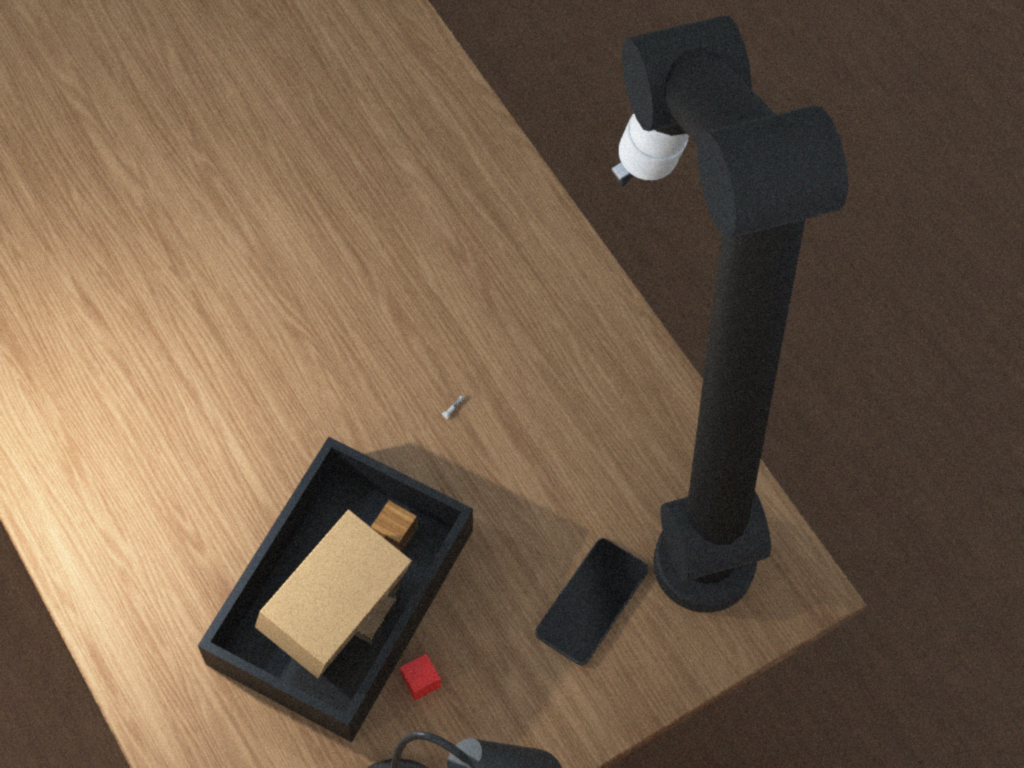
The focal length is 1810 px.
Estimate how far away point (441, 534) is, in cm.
222.8
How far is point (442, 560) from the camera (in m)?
2.14
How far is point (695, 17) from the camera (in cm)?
357.7
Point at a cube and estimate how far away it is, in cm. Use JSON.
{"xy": [420, 677], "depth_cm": 211.6}
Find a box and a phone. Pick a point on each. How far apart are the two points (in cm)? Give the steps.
Box: pixel (332, 593), depth ~ 206.2 cm
Phone: pixel (591, 601), depth ~ 218.9 cm
Offset in the image plane ~ 30.2 cm
Depth offset = 218.9 - 206.2 = 12.7 cm
Straight-line distance = sqrt(offset in the image plane**2 + depth offset**2) = sqrt(30.2**2 + 12.7**2) = 32.8 cm
